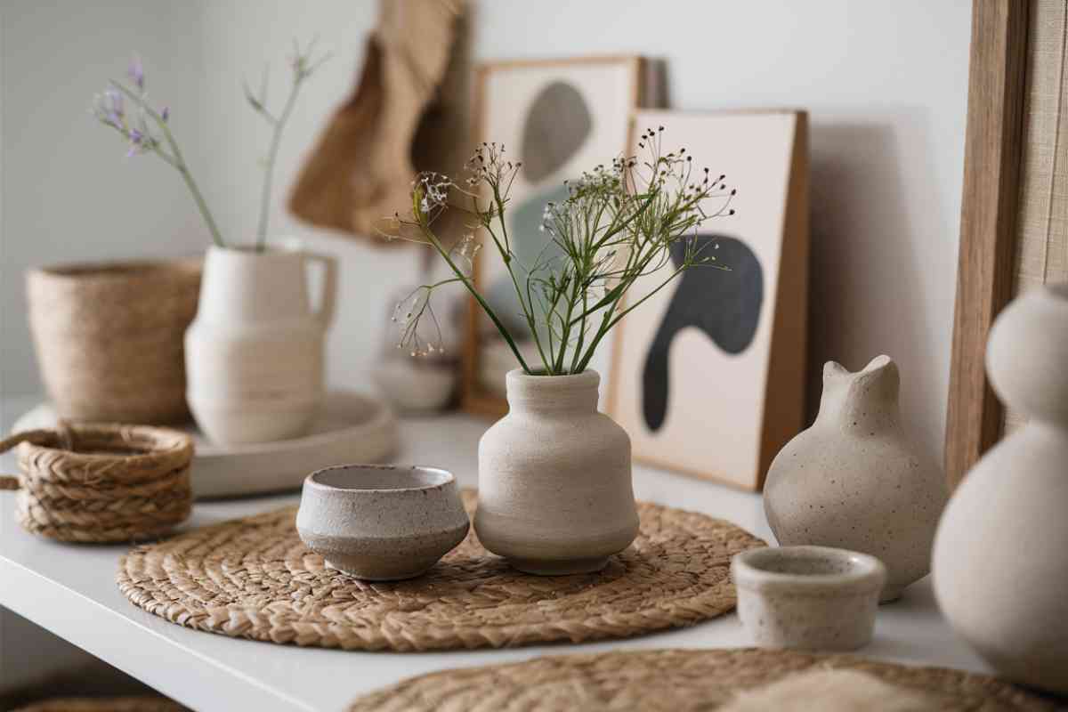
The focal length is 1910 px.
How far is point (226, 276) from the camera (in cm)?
137.8
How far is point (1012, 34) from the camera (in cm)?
114.7
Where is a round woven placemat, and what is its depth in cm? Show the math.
Position in the image: (439, 599)
Endpoints: (124, 594), (732, 588)
Size in pixels = sqrt((732 - 124)^2 + (594 - 588)^2) = 608 px
True size ≈ 34.4 cm
Depth = focal length * true size / size in pixels = 1910 * 34.4 / 608 = 108.1 cm
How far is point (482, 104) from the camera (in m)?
1.582
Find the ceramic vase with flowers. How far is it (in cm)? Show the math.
Position in the image: (565, 324)
Endpoints: (536, 573), (587, 173)
Size in pixels = sqrt((587 - 536)^2 + (573 - 173)^2) = 403 px
True size ≈ 23.1 cm
Depth = focal length * true size / size in pixels = 1910 * 23.1 / 403 = 109.5 cm
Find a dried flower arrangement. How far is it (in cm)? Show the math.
Position in the image: (578, 239)
Endpoints: (399, 306), (728, 207)
Size in pixels = sqrt((728 - 399)^2 + (306 - 207)^2) = 344 px
True size ≈ 21.2 cm
Depth = focal length * true size / size in pixels = 1910 * 21.2 / 344 = 117.7 cm
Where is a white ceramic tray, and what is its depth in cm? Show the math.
Position in the image: (282, 458)
Endpoints: (16, 429), (394, 442)
Size in pixels = sqrt((394 - 16)^2 + (442 - 429)^2) = 378 px
True size ≈ 27.1 cm
Depth = focal length * true size / size in pixels = 1910 * 27.1 / 378 = 136.9 cm
